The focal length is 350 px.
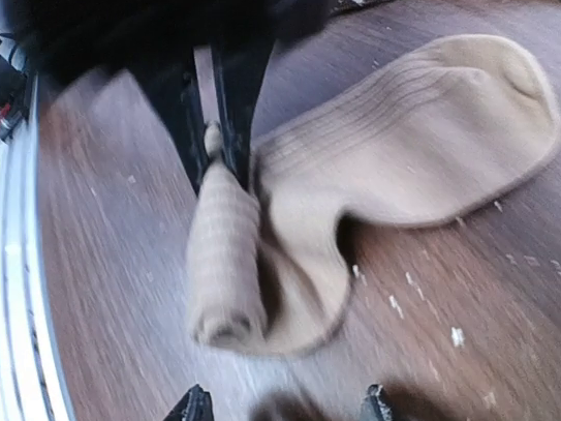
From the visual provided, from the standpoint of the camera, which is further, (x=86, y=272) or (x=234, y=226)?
(x=86, y=272)

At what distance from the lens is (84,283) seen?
0.534 ft

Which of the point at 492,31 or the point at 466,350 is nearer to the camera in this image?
the point at 466,350

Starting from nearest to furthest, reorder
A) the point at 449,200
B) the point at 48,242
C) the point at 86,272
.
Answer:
the point at 449,200 → the point at 86,272 → the point at 48,242

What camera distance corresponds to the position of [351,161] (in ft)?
0.444

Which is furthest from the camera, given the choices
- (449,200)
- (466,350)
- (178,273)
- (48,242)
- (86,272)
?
(48,242)

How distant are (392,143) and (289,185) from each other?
44mm

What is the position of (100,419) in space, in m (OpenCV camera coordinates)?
(-0.080, 0.092, 0.122)

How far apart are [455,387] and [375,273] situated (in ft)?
0.154

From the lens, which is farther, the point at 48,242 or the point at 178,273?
the point at 48,242

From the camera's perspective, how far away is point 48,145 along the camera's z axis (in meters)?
0.262

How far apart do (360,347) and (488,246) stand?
55 millimetres

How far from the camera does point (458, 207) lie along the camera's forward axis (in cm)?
11.3

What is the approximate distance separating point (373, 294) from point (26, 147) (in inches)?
13.56

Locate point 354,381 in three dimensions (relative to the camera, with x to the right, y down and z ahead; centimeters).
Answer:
(2.4, 5.4, 10.0)

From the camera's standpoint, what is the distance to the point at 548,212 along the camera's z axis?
10.0cm

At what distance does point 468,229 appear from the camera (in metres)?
0.110

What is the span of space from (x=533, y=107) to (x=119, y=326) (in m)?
0.204

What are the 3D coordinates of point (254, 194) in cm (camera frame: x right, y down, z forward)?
(-1.1, -0.6, 14.3)

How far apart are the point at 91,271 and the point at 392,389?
153 millimetres

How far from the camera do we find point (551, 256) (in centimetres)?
9.4

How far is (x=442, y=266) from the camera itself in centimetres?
10.8

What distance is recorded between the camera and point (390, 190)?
4.89 inches
